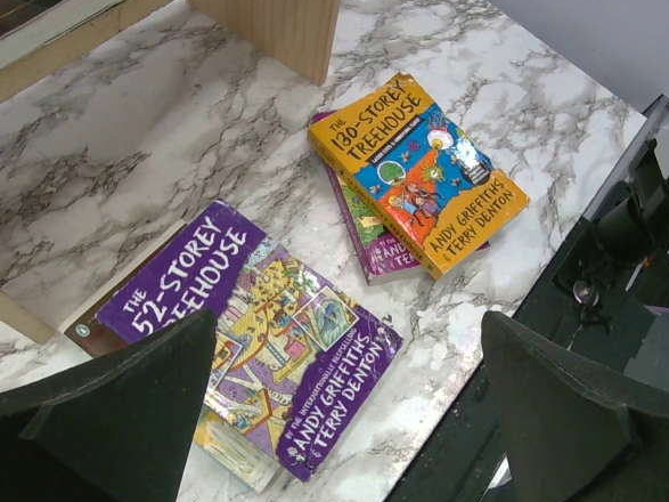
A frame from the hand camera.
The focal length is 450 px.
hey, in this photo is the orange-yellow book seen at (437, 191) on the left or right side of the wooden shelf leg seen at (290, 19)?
right
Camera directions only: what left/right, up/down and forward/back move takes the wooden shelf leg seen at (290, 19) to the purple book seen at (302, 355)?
right: 0.035 m; down: 0.334 m; back: 0.138 m
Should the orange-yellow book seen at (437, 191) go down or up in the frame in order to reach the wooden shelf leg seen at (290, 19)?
up
